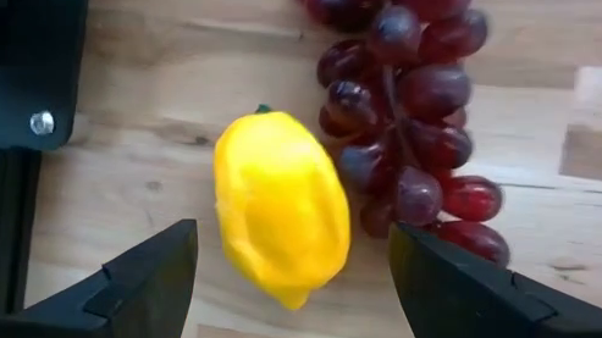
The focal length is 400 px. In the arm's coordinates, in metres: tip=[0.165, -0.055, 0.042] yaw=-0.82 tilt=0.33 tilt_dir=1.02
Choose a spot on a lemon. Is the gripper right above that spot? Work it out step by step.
Lemon: pixel (282, 206)
Spot straight below the gripper: (300, 228)
Error right in the image ≈ -0.006 m
Error up in the image ≈ 0.007 m
Image right, in the arm's axes = (cos(yaw), sin(yaw)) = (cos(-0.82), sin(-0.82)) = (0.682, -0.731)
Image up, in the arm's axes = (-sin(yaw), cos(yaw)) = (0.731, 0.682)
Move = error right · image right + error up · image up = -0.006 · (0.682, -0.731) + 0.007 · (0.731, 0.682) = (0.001, 0.009) m
New position = tip + move = (0.165, -0.055) + (0.001, 0.009) = (0.166, -0.046) m
Length of the move = √(0.001² + 0.009²) = 0.009 m
Lined up (within 0.02 m)? 0.009 < 0.02, so yes
